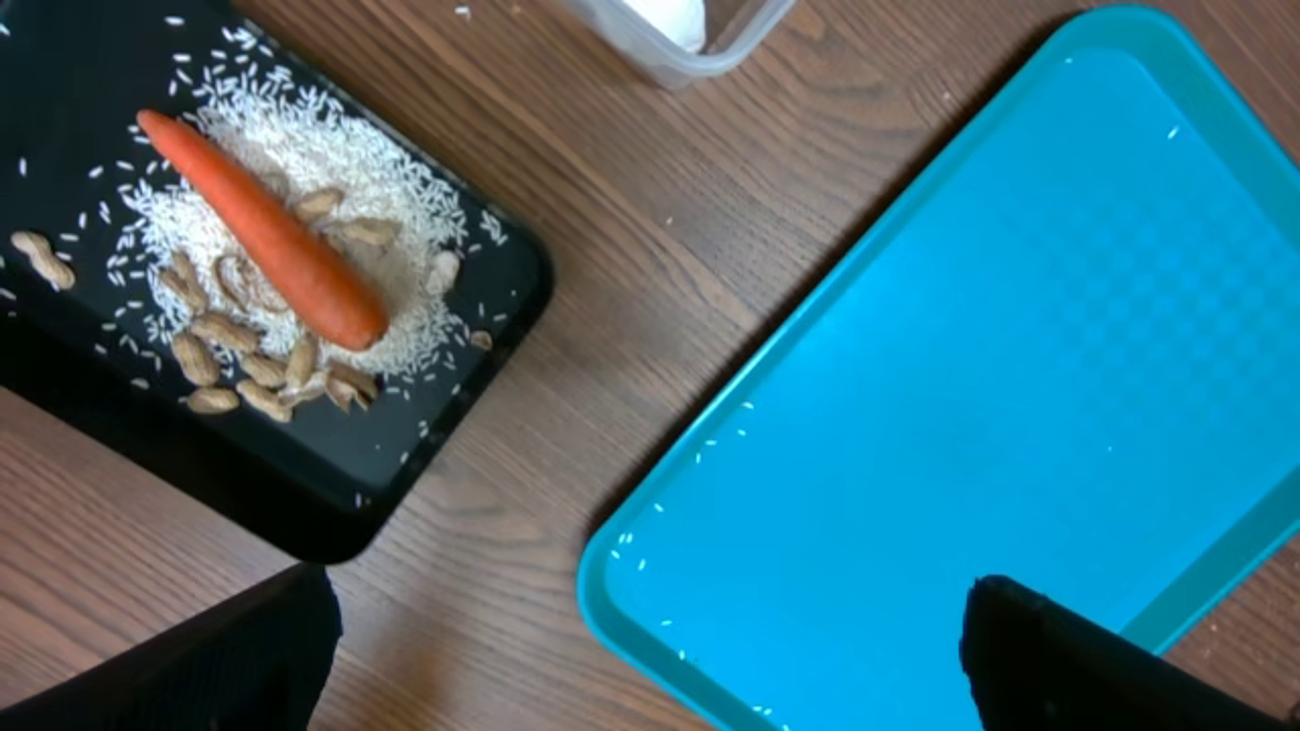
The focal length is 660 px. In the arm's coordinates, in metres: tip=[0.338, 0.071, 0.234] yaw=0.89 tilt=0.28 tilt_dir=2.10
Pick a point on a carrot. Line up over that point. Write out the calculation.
Carrot: pixel (317, 285)
Going straight down, the gripper lands at: (603, 340)
Gap right in the image: about -0.121 m
Gap up in the image: about 0.031 m
Image right, in the arm's axes = (cos(yaw), sin(yaw)) = (cos(0.89), sin(0.89)) = (0.629, 0.777)
Image up, in the arm's axes = (-sin(yaw), cos(yaw)) = (-0.777, 0.629)
Move = gap right * image right + gap up * image up = -0.121 * (0.629, 0.777) + 0.031 * (-0.777, 0.629) = (-0.100, -0.075) m
New position = tip + move = (0.338, 0.071) + (-0.100, -0.075) = (0.238, -0.004) m
Distance to move = sqrt((-0.100)^2 + (-0.075)^2) = 0.125 m
Lined up before moving (within 0.02 m)? 0.125 >= 0.02, so no
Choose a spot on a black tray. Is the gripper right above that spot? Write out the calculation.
Black tray: pixel (309, 480)
Going straight down, the gripper lands at: (603, 340)
Gap right in the image: about -0.147 m
Gap up in the image: about -0.070 m
Image right, in the arm's axes = (cos(yaw), sin(yaw)) = (cos(0.89), sin(0.89)) = (0.629, 0.777)
Image up, in the arm's axes = (-sin(yaw), cos(yaw)) = (-0.777, 0.629)
Move = gap right * image right + gap up * image up = -0.147 * (0.629, 0.777) + (-0.070) * (-0.777, 0.629) = (-0.038, -0.158) m
New position = tip + move = (0.338, 0.071) + (-0.038, -0.158) = (0.300, -0.087) m
Distance to move = sqrt((-0.038)^2 + (-0.158)^2) = 0.163 m
Lined up (within 0.02 m)? 0.163 >= 0.02, so no
